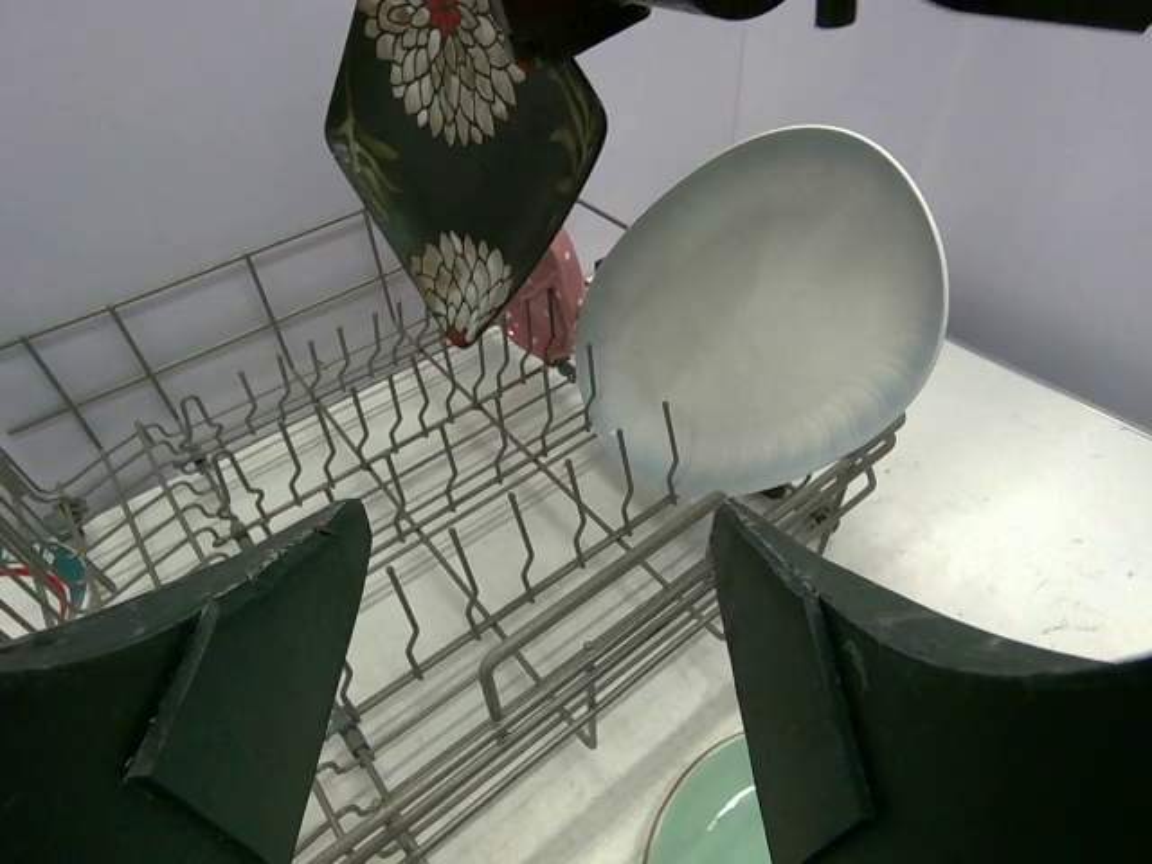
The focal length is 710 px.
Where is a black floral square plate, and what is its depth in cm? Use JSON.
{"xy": [465, 144], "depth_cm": 40.0}
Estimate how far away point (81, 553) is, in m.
0.533
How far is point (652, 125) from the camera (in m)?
0.768
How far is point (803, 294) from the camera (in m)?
0.406
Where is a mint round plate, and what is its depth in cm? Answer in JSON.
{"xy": [710, 823], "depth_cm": 39.9}
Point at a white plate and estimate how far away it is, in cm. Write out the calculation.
Position in the image: (769, 305)
Opposite edges: (675, 186), (851, 450)
Size in pixels = √((851 − 675)² + (450 − 186)²) = 317 px
Physical size ≈ 18.9 cm
Depth = focal length × physical size ÷ size in pixels = 710 × 18.9 ÷ 317 = 42.3 cm
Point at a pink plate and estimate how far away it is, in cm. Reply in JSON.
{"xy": [542, 314], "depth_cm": 59.3}
